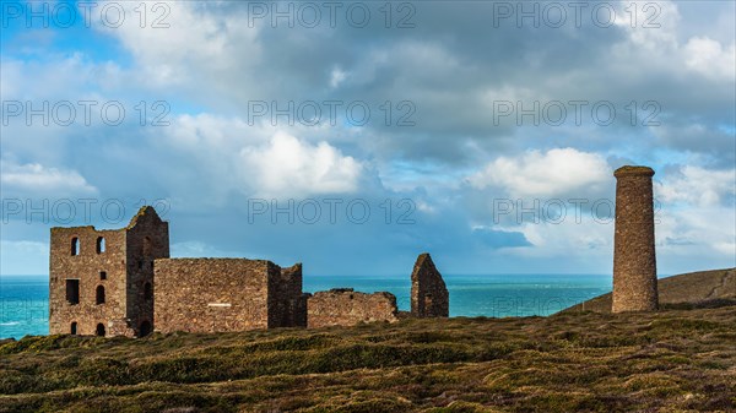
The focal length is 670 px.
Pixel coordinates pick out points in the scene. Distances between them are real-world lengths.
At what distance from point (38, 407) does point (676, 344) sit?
2313cm

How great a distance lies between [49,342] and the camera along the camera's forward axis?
4425 cm

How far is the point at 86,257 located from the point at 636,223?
40.1m

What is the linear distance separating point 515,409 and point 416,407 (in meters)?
2.56

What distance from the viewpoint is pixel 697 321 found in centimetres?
3331

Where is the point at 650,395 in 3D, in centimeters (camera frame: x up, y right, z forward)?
(-496, 742, 1745)

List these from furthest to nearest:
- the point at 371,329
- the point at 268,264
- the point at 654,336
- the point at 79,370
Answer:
the point at 268,264
the point at 371,329
the point at 654,336
the point at 79,370

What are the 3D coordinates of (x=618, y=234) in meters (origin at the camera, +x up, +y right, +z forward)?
(-1.91, 16.96, 44.97)

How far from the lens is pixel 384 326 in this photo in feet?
125

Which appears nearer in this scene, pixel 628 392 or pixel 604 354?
pixel 628 392

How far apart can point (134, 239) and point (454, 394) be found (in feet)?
121

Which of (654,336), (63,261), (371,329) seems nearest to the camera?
(654,336)

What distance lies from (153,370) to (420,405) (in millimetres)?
11133

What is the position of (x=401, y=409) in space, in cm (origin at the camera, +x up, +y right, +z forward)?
(-528, 87, 1723)

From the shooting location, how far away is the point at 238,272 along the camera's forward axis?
44.0 m

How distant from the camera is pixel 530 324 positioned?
129 ft

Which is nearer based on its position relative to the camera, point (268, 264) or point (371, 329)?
point (371, 329)

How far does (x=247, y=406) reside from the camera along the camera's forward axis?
1844 cm

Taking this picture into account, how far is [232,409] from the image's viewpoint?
18188 millimetres

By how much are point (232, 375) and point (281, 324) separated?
68.1ft

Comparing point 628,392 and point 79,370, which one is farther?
point 79,370

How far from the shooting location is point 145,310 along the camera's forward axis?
50.9 metres

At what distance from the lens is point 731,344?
2672cm
